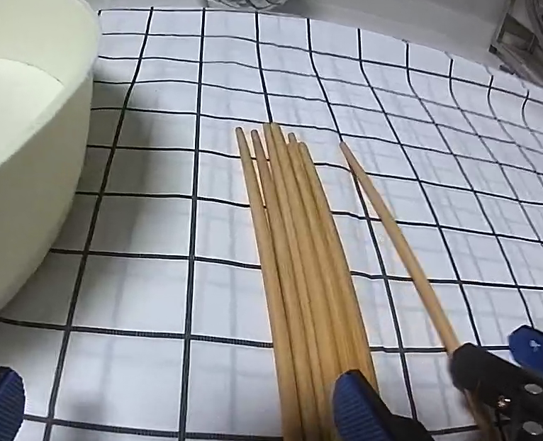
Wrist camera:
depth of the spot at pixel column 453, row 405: 16.8 centimetres
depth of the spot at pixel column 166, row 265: 18.5 centimetres
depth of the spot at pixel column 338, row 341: 17.4 centimetres
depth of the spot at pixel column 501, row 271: 23.4 centimetres
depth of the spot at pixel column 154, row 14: 35.3 centimetres
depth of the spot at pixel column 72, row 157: 15.3 centimetres
